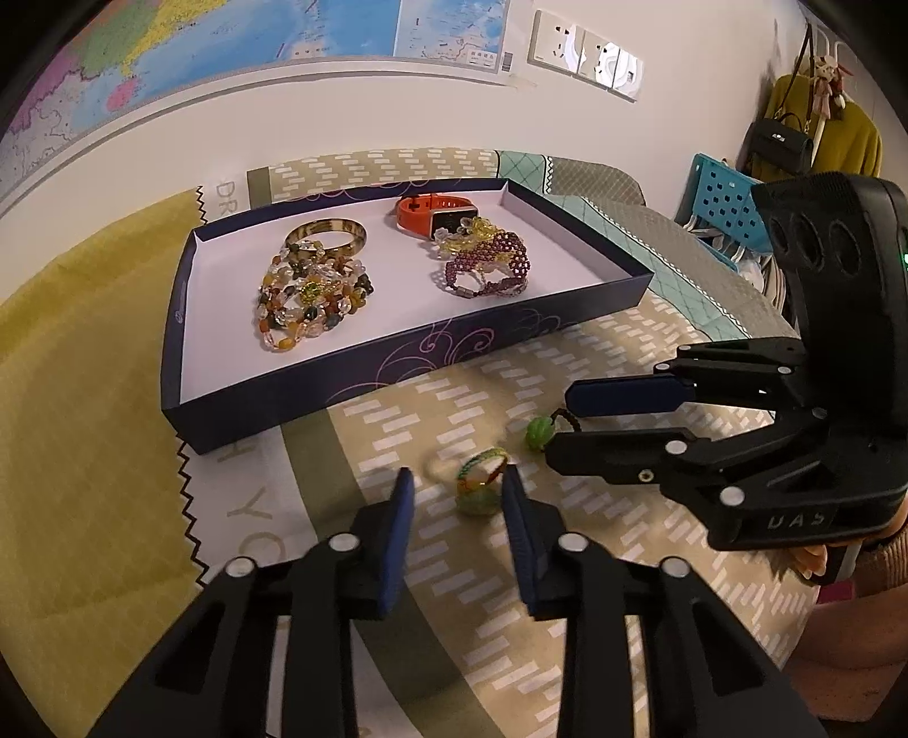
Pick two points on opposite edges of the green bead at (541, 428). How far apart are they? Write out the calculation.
Real span ≈ 1.5 cm
Opposite edges: (528, 447), (550, 417)
Span in pixels = √((550 − 528)² + (447 − 417)²) = 37 px
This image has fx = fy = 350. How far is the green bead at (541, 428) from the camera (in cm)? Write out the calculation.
Depth = focal length × real span ÷ span in pixels = 350 × 1.5 ÷ 37 = 14.2 cm
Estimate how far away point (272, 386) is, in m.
0.120
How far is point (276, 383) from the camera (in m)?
0.120
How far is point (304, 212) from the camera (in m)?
0.235
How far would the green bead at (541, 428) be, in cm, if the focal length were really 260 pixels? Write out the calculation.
Depth = focal length × real span ÷ span in pixels = 260 × 1.5 ÷ 37 = 10.5 cm
